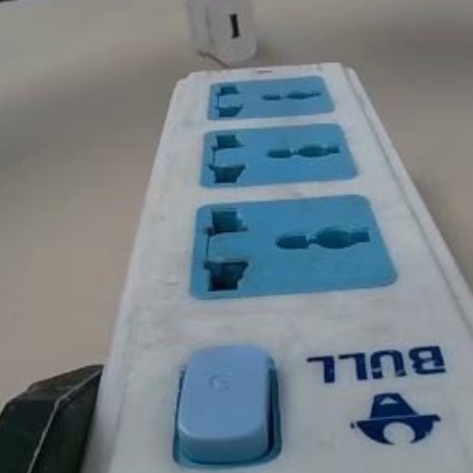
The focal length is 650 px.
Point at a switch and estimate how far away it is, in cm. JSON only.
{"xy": [224, 407], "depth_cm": 7.4}
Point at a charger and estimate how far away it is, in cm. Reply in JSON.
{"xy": [221, 17], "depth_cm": 30.6}
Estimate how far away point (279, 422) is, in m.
0.076
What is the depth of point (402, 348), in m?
0.084
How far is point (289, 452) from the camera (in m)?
0.073
